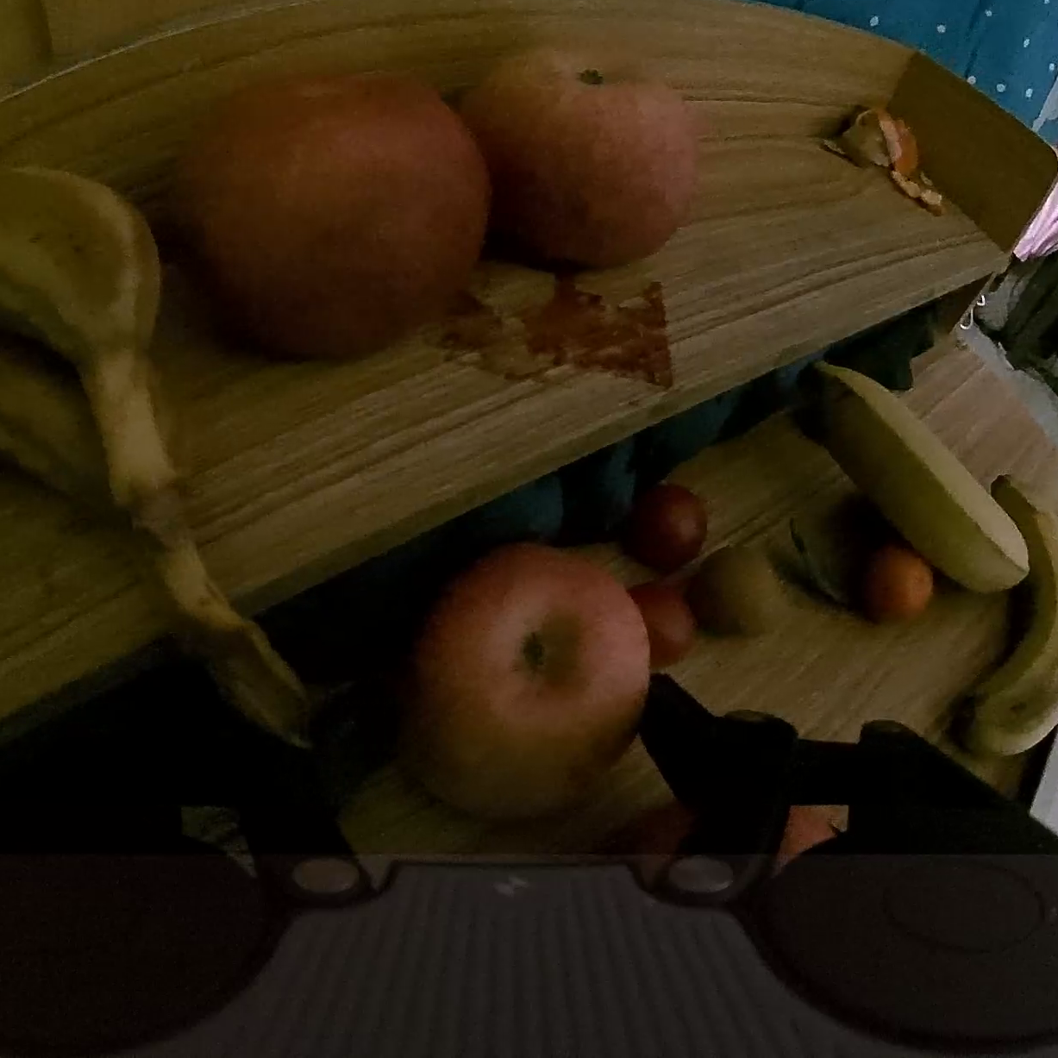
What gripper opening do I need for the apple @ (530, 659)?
2 inches

